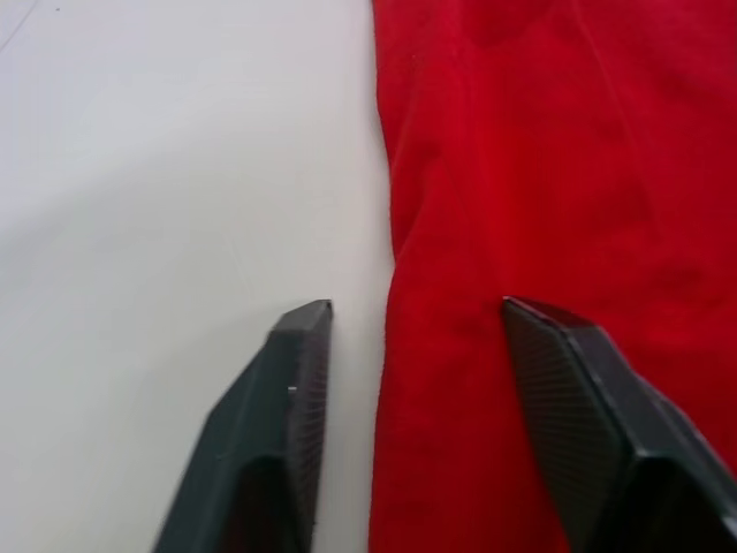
Calculate the distance from point (623, 227) to point (222, 266). Use millimetres. Answer in JSON.
Answer:
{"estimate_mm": 95}
please estimate depth for point (395, 98)
Use millimetres. Answer in JSON.
Answer:
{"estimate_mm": 125}
Determine whether point (222, 266) or point (595, 340) is closer to the camera. Answer in JSON.
Answer:
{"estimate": "point (595, 340)"}
what depth is point (623, 227) at
Use millimetres. Answer in JSON.
Answer:
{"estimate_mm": 99}
i need the depth for point (389, 497)
Use millimetres. Answer in JSON.
Answer:
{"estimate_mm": 79}
Can you tell how far point (372, 506) is from the camera? Use millimetres. Answer in JSON.
Answer:
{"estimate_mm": 79}
How far back from the lens is point (551, 262)? Use millimetres. Answer in JSON.
Answer:
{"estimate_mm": 99}
